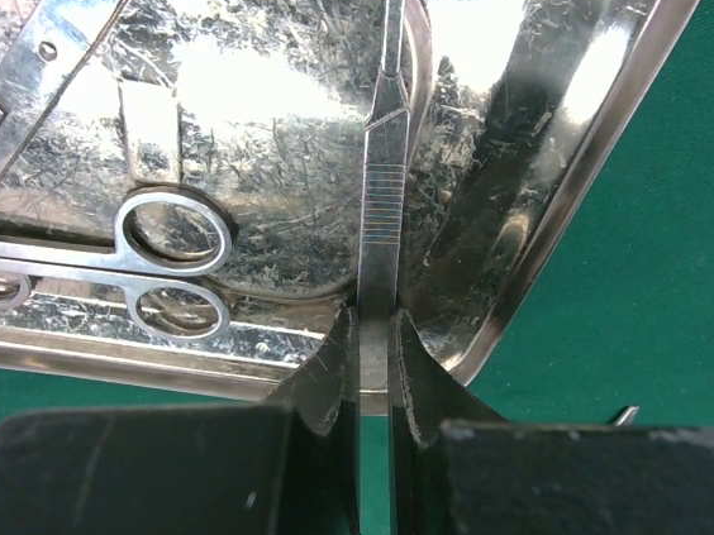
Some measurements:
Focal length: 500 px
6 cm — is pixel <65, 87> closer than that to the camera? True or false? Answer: false
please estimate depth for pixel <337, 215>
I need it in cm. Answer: 12.7 cm
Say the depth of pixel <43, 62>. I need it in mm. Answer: 105 mm
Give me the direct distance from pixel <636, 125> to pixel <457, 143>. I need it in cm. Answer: 3.9 cm
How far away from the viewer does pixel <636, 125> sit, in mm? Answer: 104 mm
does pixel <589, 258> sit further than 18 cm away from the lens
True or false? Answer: false
